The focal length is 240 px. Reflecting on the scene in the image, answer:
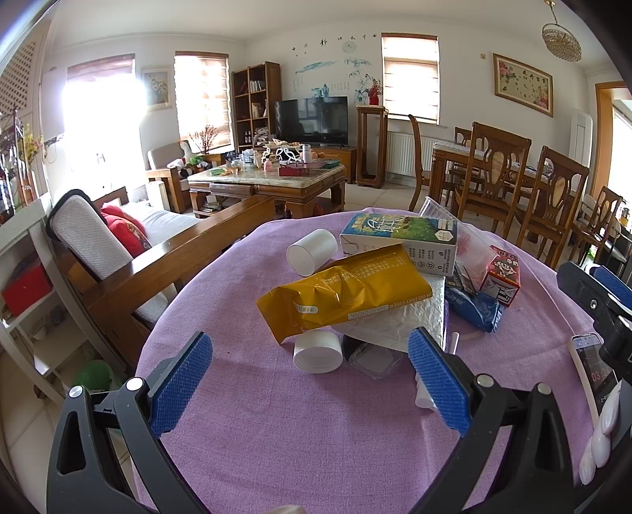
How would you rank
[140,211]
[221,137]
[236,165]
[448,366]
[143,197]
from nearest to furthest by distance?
[448,366] < [140,211] < [236,165] < [143,197] < [221,137]

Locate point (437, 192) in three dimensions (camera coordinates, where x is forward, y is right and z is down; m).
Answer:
(1.761, 1.049, -0.595)

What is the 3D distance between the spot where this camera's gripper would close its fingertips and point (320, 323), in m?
0.04

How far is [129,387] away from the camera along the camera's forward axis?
0.06 meters

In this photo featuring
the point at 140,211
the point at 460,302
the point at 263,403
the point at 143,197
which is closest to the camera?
the point at 263,403

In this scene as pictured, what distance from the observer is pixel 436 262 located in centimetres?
20.5

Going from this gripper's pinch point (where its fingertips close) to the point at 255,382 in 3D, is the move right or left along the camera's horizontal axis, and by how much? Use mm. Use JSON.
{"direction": "left", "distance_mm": 42}

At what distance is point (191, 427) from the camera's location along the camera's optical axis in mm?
130

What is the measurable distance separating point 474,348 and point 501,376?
40 millimetres

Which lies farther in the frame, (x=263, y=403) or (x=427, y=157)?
(x=427, y=157)

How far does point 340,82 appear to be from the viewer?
9.800 ft

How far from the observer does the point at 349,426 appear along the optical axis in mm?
137

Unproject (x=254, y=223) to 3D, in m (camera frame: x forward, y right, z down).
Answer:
(0.999, -0.236, -0.170)

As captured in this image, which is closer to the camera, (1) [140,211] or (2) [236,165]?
(1) [140,211]

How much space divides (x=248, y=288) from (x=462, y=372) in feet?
0.77

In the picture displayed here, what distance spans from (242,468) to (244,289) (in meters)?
0.19

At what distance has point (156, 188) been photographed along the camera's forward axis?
97.12 inches

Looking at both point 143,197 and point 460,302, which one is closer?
point 460,302

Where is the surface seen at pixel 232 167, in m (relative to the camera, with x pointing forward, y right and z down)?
(2.103, -0.742, -0.917)

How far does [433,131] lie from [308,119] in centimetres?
187.2

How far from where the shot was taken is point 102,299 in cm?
49.1

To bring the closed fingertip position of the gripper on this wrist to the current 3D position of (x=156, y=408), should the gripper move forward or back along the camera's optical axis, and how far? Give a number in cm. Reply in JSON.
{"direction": "back", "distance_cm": 7.5}

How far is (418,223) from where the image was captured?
0.720 ft

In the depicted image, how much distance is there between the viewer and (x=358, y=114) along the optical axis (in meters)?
2.75

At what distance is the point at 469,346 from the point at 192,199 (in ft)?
8.77

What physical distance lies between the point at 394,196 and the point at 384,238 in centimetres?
288.2

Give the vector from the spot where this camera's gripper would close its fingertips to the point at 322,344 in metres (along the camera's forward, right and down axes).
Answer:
(0.032, 0.009, 0.020)
